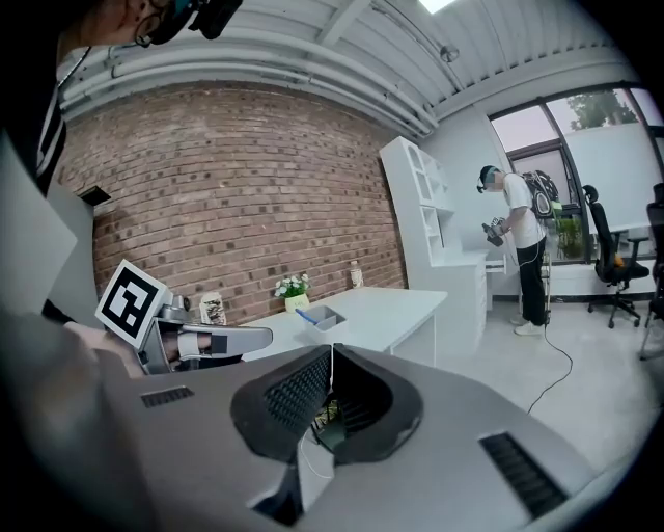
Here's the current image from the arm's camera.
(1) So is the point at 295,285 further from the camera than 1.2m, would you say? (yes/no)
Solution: No
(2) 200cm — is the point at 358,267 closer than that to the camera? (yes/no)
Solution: Yes
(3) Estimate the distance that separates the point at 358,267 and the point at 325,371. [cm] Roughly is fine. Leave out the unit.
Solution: 93
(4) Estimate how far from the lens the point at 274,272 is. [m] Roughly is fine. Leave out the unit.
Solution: 0.83
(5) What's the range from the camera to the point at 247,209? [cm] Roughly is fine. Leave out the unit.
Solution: 76
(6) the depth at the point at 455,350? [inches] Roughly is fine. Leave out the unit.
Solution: 40
